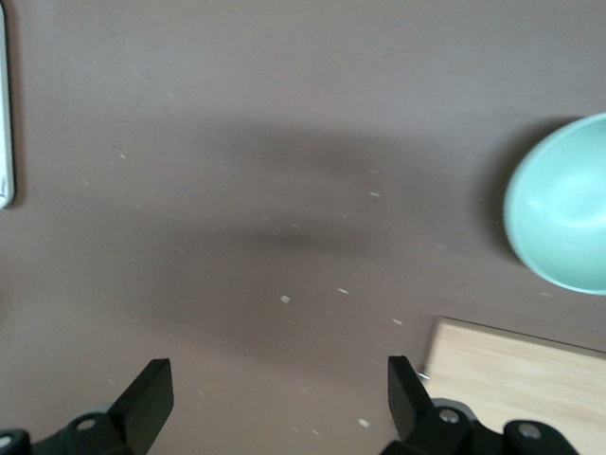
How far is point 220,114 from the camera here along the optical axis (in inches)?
14.78

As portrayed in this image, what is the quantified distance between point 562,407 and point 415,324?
153 millimetres

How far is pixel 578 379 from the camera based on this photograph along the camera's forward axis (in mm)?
336

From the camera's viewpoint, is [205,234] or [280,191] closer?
[280,191]

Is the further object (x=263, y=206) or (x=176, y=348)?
(x=176, y=348)

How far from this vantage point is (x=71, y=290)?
49.2 cm

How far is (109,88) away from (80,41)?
0.189 feet

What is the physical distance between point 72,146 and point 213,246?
0.693 feet

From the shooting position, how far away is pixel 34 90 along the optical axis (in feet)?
1.40

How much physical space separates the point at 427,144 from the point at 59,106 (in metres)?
0.41

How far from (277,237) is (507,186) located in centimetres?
22.5

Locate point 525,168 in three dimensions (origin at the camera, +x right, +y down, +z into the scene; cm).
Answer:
(16.6, -4.6, 27.4)

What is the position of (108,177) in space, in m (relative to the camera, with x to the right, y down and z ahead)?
(-0.233, -0.060, 0.431)

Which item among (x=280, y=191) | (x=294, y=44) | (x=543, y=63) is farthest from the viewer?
(x=280, y=191)

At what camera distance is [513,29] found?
294mm

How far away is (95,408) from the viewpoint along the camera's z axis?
539 millimetres

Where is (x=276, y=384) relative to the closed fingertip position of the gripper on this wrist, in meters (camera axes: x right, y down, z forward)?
(-0.024, 0.128, 0.278)

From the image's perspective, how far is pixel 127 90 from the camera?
0.40m

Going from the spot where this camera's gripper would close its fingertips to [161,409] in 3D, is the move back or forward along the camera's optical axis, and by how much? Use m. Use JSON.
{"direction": "back", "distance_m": 0.026}

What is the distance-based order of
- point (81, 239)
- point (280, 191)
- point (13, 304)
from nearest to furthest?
1. point (280, 191)
2. point (81, 239)
3. point (13, 304)

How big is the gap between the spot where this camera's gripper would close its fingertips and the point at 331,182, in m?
0.23

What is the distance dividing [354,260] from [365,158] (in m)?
0.10

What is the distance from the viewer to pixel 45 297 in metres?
0.51

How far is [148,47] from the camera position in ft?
1.24

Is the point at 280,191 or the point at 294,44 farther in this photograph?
the point at 280,191

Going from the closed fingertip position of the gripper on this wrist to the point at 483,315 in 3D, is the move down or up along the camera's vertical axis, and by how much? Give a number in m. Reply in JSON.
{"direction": "down", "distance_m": 0.025}

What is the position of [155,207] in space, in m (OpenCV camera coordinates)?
(-0.173, -0.025, 0.424)
